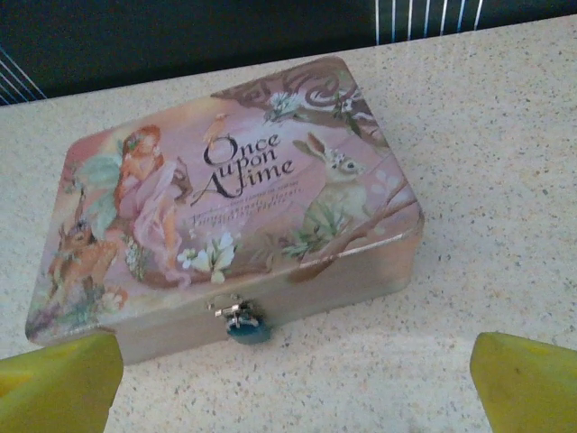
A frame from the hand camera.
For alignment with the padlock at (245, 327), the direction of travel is left.
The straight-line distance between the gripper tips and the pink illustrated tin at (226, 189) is 158 millimetres.
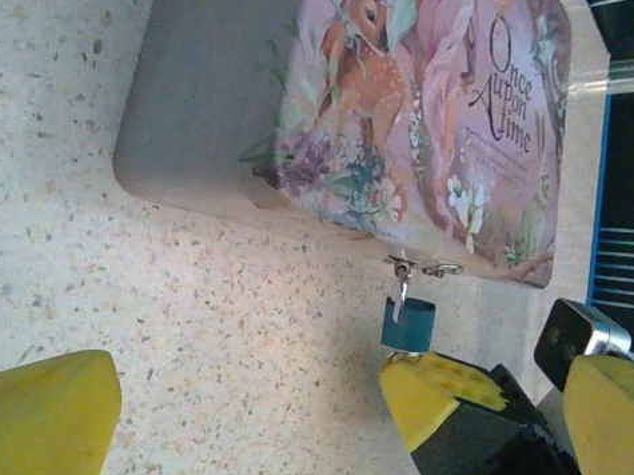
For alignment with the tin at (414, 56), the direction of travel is right.
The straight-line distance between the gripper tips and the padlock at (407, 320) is 168 millimetres.
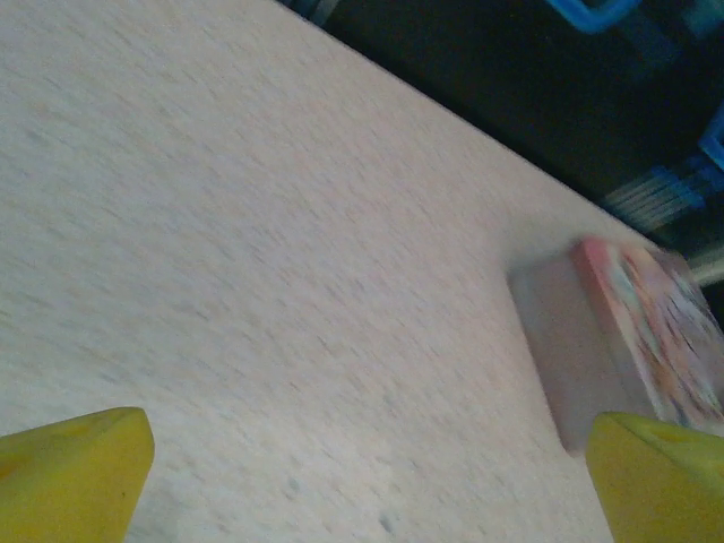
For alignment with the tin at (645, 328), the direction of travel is right.
